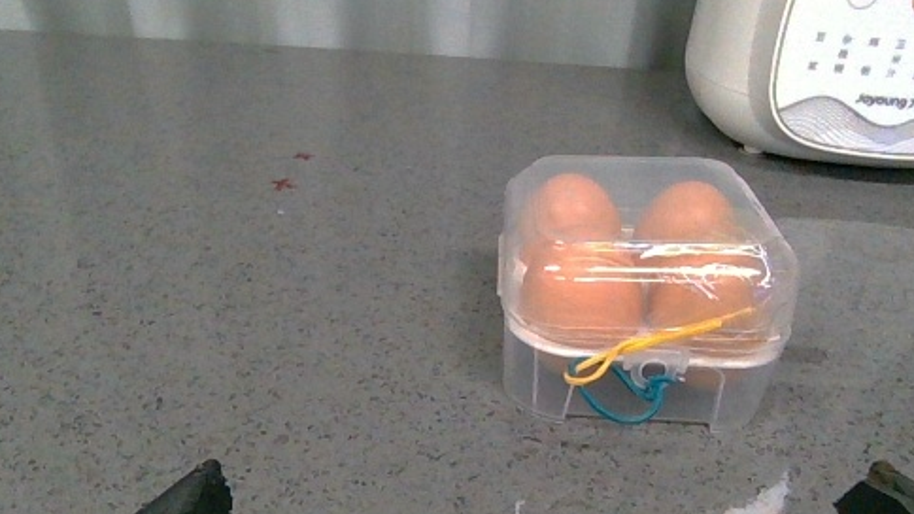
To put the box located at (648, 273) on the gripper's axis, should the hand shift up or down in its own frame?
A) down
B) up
A
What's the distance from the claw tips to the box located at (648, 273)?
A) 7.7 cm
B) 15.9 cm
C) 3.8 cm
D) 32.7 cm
B
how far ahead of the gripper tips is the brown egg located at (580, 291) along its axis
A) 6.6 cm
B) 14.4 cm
B
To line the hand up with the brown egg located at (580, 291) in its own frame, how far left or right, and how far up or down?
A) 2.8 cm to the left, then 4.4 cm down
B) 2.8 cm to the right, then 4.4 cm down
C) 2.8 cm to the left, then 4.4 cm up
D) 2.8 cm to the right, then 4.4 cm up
B
